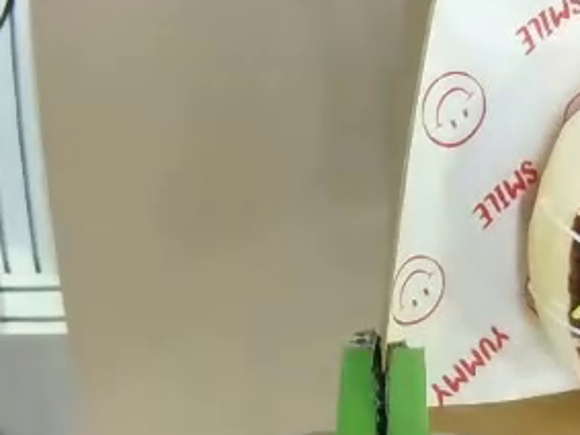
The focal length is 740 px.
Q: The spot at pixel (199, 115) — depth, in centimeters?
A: Maybe 46.0 centimeters.
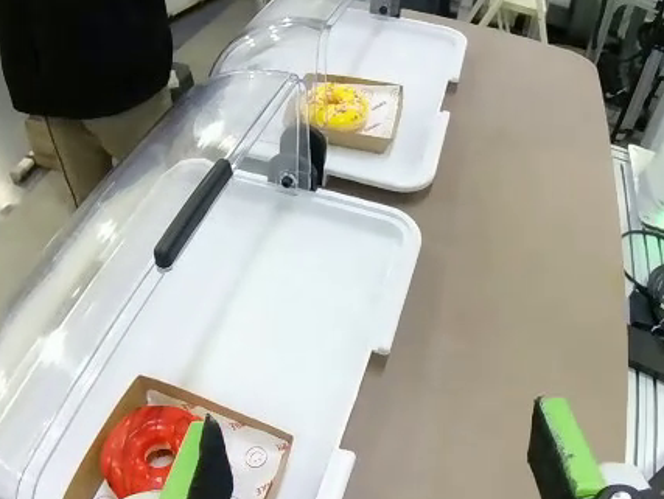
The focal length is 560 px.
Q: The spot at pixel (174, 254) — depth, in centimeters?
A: Maybe 32.7 centimeters.
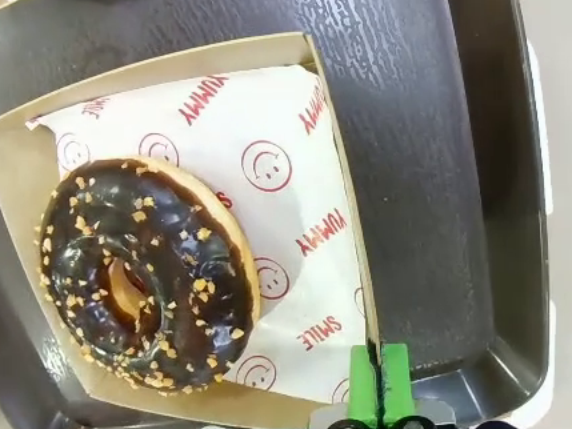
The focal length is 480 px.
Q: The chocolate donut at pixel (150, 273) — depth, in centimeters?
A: Maybe 16.6 centimeters.
